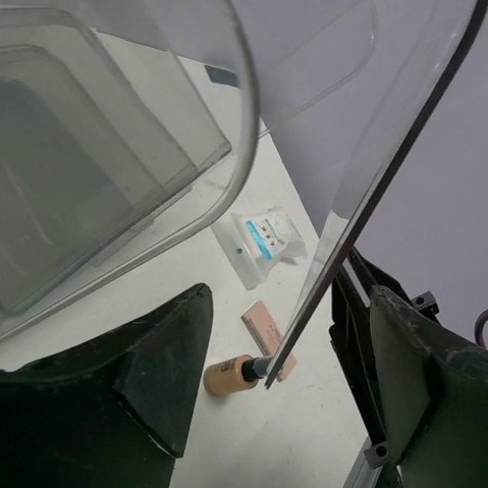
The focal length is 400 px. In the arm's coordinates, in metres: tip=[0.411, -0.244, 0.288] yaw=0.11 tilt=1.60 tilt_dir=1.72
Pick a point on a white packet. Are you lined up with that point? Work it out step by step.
White packet: pixel (258, 239)
Going straight down, the gripper lands: left of the picture
Offset right in the picture: about 0.190 m
Offset up in the picture: about 0.300 m
Picture right, in the arm's axes = (cos(yaw), sin(yaw)) = (cos(0.11), sin(0.11)) = (0.994, 0.110)
Picture up, in the arm's axes = (-sin(yaw), cos(yaw)) = (-0.110, 0.994)
Move = offset right * picture right + offset up * picture up = 0.190 * (0.994, 0.110) + 0.300 * (-0.110, 0.994) = (0.156, 0.319) m
Target = tip + move = (0.411, -0.244) + (0.156, 0.319) = (0.567, 0.075) m
Length of the move = sqrt(0.156^2 + 0.319^2) = 0.355 m
Lined up (within 0.02 m)? 0.355 >= 0.02, so no
